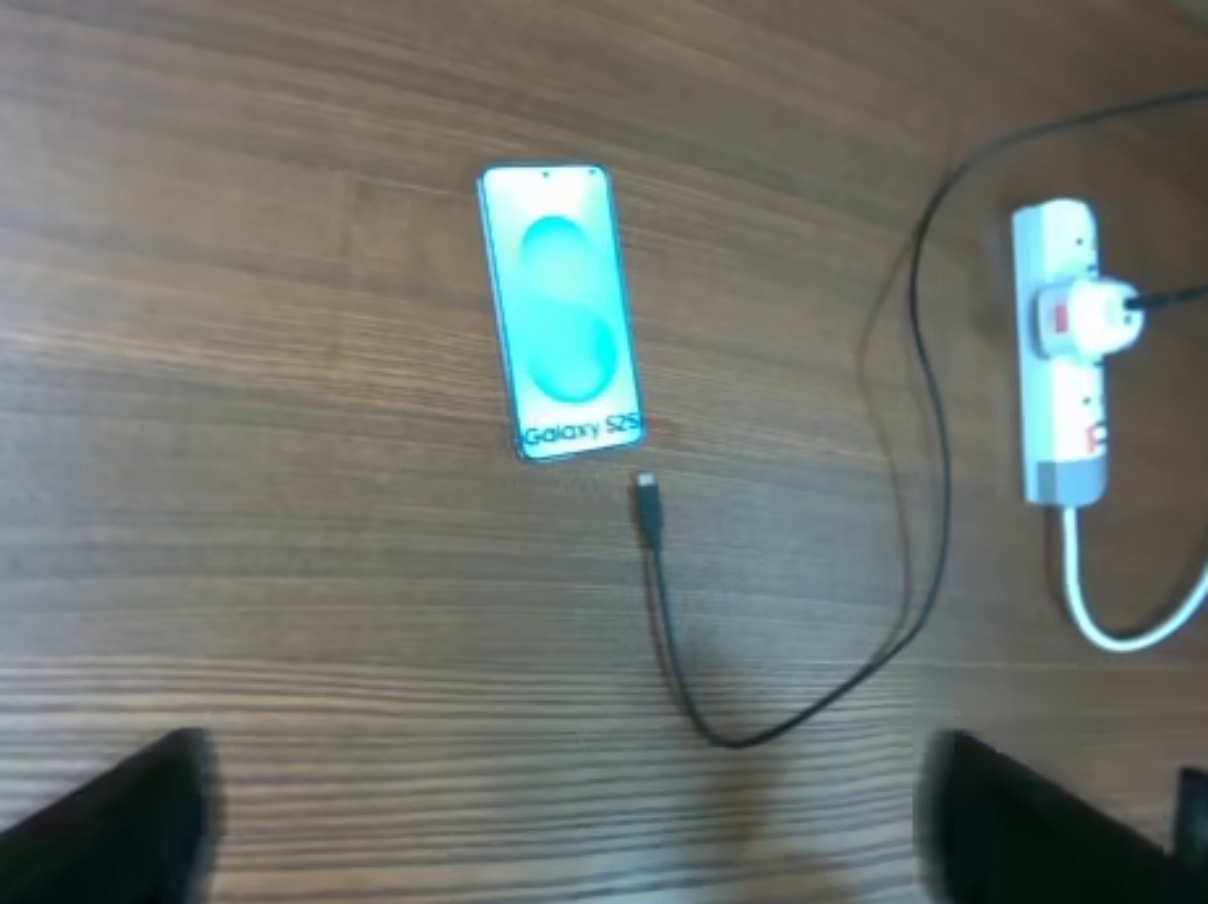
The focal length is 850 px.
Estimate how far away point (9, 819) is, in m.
0.331
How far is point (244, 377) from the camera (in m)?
0.367
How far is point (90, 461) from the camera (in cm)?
34.2
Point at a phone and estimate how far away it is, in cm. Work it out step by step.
Location: (558, 309)
Opposite edges: (541, 164), (580, 452)
Size in pixels = sqrt((580 - 541)^2 + (452 - 164)^2) = 291 px
Actual size ≈ 14.3 cm
Depth = focal length * actual size / size in pixels = 850 * 14.3 / 291 = 41.8 cm
